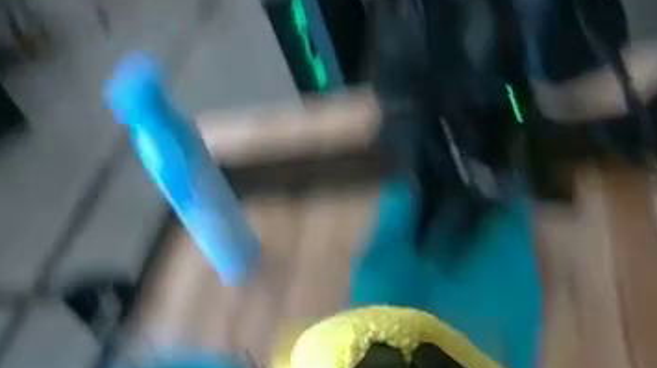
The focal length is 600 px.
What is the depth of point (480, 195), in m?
0.451
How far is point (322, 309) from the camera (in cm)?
59.5
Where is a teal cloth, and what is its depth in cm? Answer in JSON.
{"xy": [474, 285], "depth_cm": 55.1}
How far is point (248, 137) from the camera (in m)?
0.833
